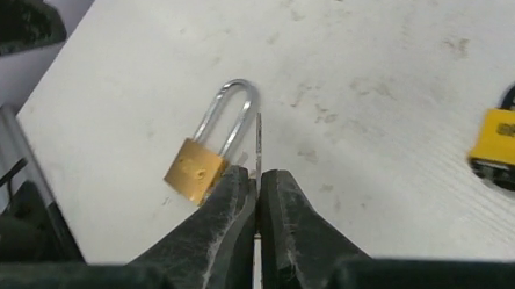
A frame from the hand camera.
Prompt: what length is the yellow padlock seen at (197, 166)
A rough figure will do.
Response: It comes to about 11 cm.

